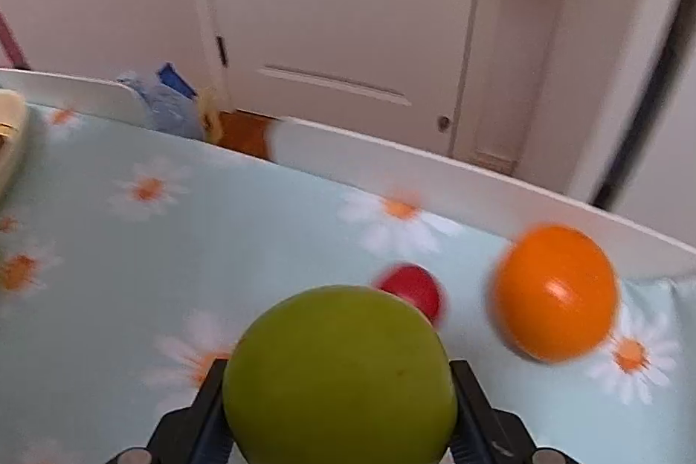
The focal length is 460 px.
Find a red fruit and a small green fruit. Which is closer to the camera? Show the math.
Red fruit: pixel (408, 281), depth ≈ 19.2 cm
Small green fruit: pixel (337, 381), depth ≈ 8.5 cm
Compare the depths: 8.5 < 19.2
Closer to the camera: small green fruit
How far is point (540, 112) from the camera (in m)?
0.837
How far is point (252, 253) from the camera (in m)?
0.233
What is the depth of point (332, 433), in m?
0.083
